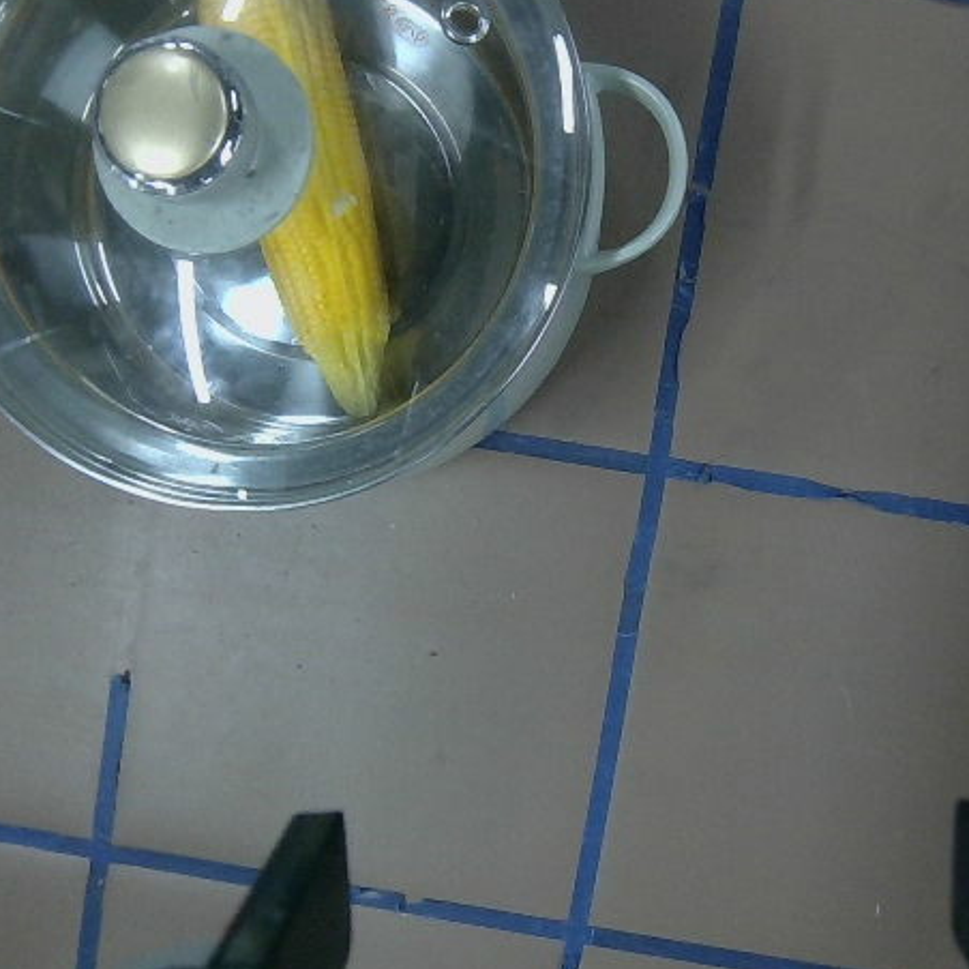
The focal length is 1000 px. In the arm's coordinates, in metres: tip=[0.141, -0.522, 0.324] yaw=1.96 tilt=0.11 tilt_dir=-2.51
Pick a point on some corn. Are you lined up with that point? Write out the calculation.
Corn: at (320, 251)
Going straight down, the gripper lands at: (616, 579)
Offset right in the picture ≈ -0.113 m
Offset up in the picture ≈ 0.144 m
Picture right, in the arm's axes = (cos(yaw), sin(yaw)) = (cos(1.96), sin(1.96)) = (-0.379, 0.925)
Picture up, in the arm's axes = (-sin(yaw), cos(yaw)) = (-0.925, -0.379)
Move = offset right × picture right + offset up × picture up = -0.113 × (-0.379, 0.925) + 0.144 × (-0.925, -0.379) = (-0.090, -0.159) m
Goal = tip + move = (0.141, -0.522) + (-0.090, -0.159) = (0.051, -0.681) m
Distance to move = √((-0.090)² + (-0.159)²) = 0.183 m
Lined up (within 0.02 m)? 0.183 ≥ 0.02, so no
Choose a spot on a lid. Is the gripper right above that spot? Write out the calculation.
Lid: at (245, 209)
Going straight down, the gripper lands at: (616, 579)
Offset right in the picture ≈ -0.113 m
Offset up in the picture ≈ 0.139 m
Picture right, in the arm's axes = (cos(yaw), sin(yaw)) = (cos(1.96), sin(1.96)) = (-0.379, 0.925)
Picture up, in the arm's axes = (-sin(yaw), cos(yaw)) = (-0.925, -0.379)
Move = offset right × picture right + offset up × picture up = -0.113 × (-0.379, 0.925) + 0.139 × (-0.925, -0.379) = (-0.086, -0.157) m
Goal = tip + move = (0.141, -0.522) + (-0.086, -0.157) = (0.055, -0.679) m
Distance to move = √((-0.086)² + (-0.157)²) = 0.179 m
Lined up (within 0.02 m)? 0.179 ≥ 0.02, so no
